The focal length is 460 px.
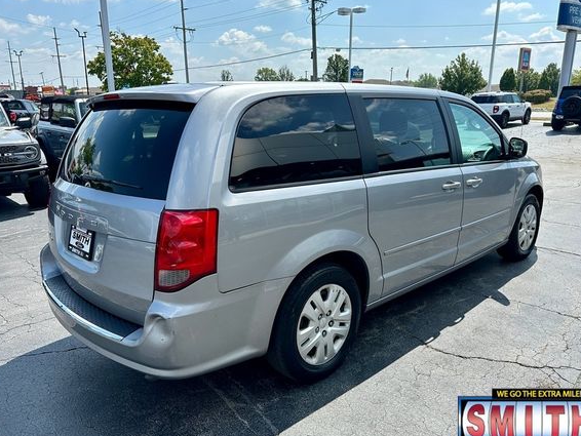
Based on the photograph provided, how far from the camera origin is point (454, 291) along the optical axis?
4275 millimetres

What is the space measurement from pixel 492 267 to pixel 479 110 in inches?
67.4

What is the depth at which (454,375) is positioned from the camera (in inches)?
117

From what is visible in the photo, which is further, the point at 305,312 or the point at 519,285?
the point at 519,285

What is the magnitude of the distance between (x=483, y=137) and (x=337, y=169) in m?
2.12

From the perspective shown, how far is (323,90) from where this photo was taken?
290 cm

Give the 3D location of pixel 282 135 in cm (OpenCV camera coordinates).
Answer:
(-4, -46, 260)

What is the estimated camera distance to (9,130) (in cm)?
809

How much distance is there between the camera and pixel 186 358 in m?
2.24

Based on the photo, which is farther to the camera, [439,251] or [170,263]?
[439,251]

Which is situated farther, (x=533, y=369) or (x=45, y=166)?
(x=45, y=166)

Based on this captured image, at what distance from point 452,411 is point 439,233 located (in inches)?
55.9

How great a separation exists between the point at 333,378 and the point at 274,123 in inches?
65.1

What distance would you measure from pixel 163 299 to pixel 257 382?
1.07 metres

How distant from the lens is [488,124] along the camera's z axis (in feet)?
14.3

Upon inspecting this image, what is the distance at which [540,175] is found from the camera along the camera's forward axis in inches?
200

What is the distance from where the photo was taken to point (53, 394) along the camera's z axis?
2866mm

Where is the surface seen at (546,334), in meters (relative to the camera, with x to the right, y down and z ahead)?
(1.97, 0.90, 3.48)

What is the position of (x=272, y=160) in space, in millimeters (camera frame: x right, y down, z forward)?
(-98, -315, 2524)

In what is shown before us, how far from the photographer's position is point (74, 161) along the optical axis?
3.04 meters

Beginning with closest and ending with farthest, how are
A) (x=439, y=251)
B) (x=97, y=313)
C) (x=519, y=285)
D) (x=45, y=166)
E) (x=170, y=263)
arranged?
(x=170, y=263) < (x=97, y=313) < (x=439, y=251) < (x=519, y=285) < (x=45, y=166)

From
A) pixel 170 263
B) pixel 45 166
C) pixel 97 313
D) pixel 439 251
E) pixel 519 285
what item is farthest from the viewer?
pixel 45 166

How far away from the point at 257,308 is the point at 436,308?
2106 millimetres
